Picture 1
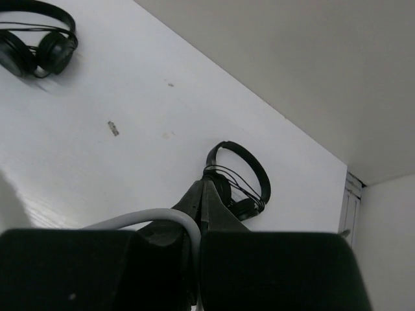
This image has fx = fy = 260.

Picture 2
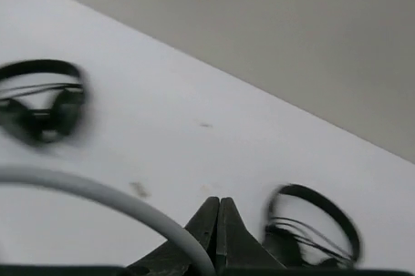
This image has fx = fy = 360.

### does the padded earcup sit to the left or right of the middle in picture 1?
Left

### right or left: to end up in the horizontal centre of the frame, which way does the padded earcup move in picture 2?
Right

